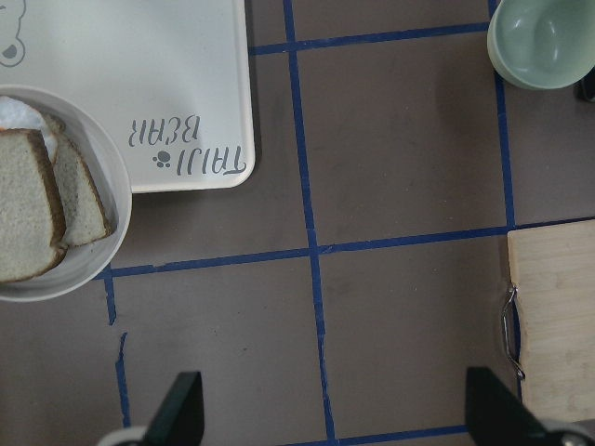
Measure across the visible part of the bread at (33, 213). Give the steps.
Actual span ≈ 12.2 cm
Edges: (33, 130), (33, 276)
Apparent span = 276 − 130 = 146 px
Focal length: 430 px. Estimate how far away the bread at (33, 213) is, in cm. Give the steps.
Distance from the camera = focal length × actual span / apparent span = 430 × 12.2 / 146 = 35.9 cm
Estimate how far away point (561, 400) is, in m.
0.521
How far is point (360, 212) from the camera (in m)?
0.515
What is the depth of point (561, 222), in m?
0.518
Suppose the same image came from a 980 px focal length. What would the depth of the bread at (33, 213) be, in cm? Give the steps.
Distance from the camera = focal length × actual span / apparent span = 980 × 12.2 / 146 = 81.9 cm
